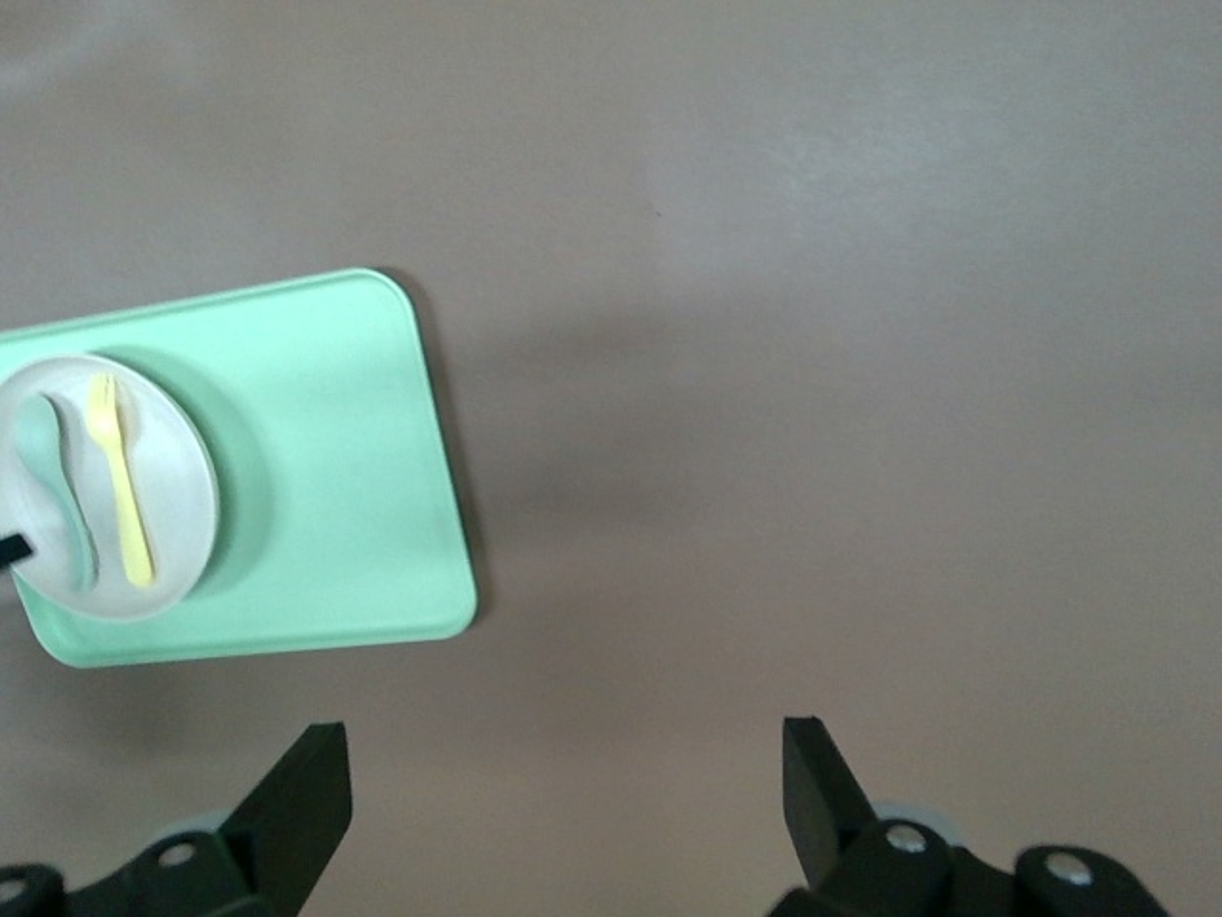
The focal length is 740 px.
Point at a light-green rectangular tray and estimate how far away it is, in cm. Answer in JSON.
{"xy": [298, 377], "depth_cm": 51.0}
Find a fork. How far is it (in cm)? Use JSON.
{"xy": [104, 425], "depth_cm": 53.1}
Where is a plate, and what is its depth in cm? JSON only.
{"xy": [167, 453], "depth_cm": 53.6}
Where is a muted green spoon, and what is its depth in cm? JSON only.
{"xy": [35, 434], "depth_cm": 52.5}
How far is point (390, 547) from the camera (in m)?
0.534
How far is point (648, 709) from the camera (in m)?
0.545
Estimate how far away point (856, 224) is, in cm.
43.6
